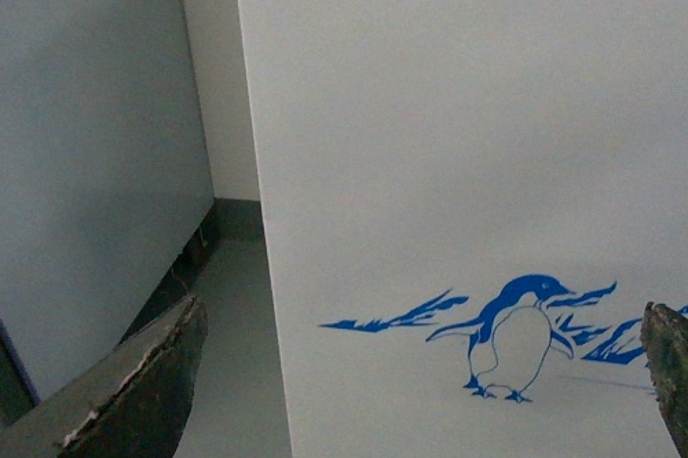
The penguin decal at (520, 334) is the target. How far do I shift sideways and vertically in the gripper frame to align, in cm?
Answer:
9.5 cm right, 20.2 cm down.
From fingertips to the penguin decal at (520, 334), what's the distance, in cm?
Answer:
30.6 cm.
